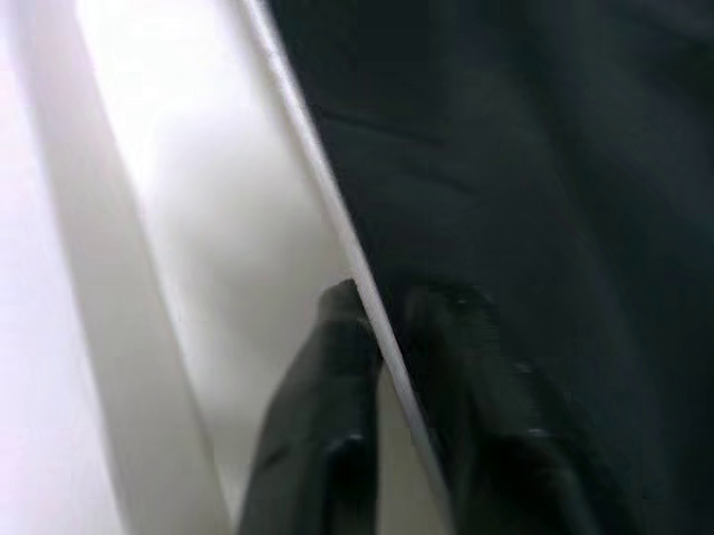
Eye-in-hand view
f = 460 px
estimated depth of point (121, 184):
14.4 cm
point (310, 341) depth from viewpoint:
7.2 cm
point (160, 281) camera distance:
13.8 cm
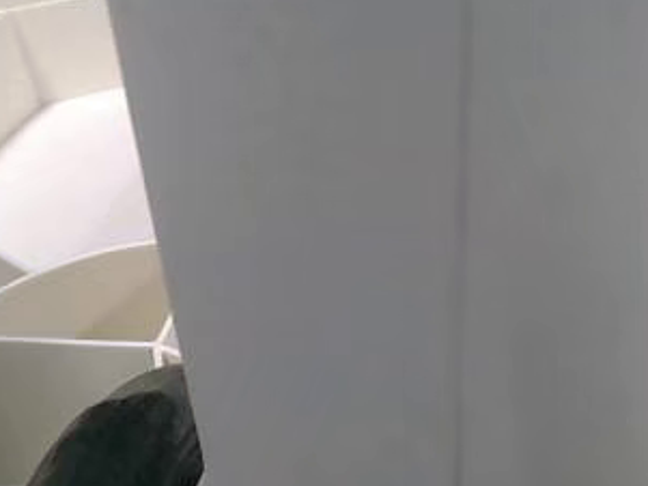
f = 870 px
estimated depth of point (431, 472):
5.2 cm
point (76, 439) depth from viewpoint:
6.9 cm
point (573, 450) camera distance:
5.2 cm
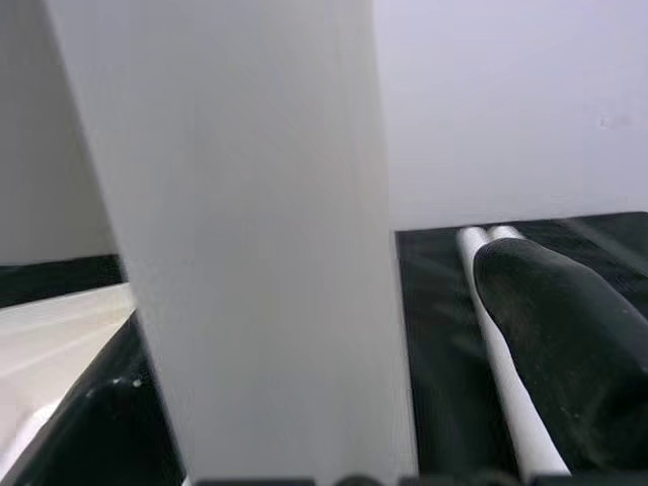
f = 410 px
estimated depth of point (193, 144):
6.5 cm
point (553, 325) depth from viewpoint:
6.7 cm
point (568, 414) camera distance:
6.3 cm
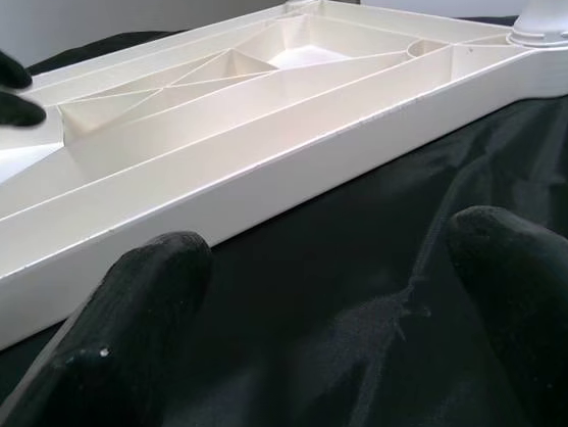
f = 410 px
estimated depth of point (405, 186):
22.8 cm
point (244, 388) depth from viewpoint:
14.7 cm
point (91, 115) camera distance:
31.8 cm
